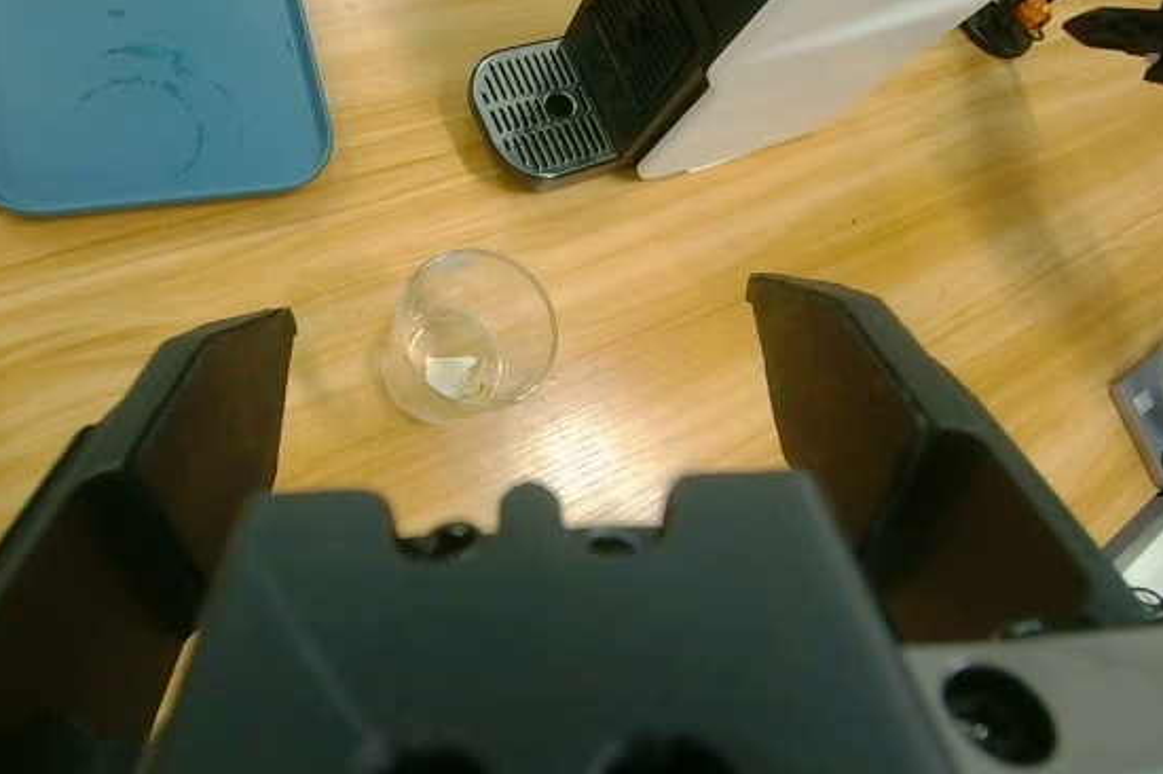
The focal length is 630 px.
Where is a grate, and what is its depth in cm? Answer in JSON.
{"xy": [531, 104], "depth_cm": 37.0}
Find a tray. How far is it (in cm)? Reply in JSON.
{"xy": [132, 64], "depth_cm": 32.6}
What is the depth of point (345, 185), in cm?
35.0
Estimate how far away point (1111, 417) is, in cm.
50.7
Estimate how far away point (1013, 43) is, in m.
0.561
